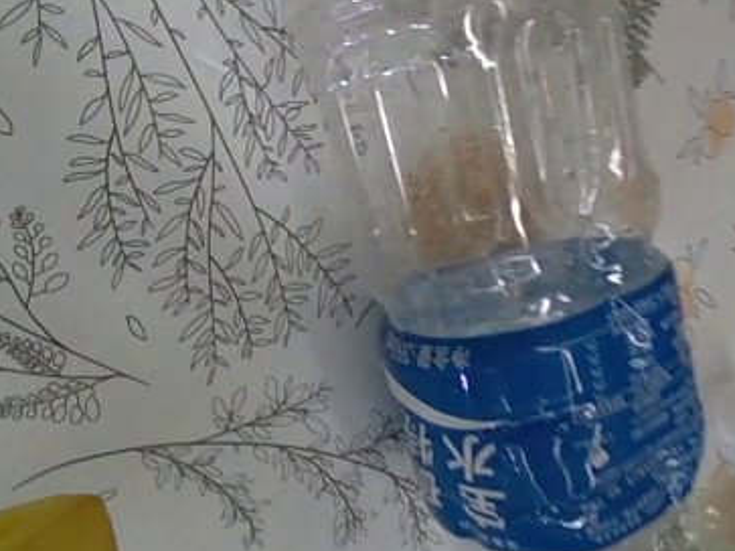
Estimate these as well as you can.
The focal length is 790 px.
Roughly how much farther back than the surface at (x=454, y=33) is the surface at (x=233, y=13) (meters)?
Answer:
0.030
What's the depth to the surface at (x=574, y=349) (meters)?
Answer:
0.139
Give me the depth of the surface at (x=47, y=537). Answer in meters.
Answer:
0.086
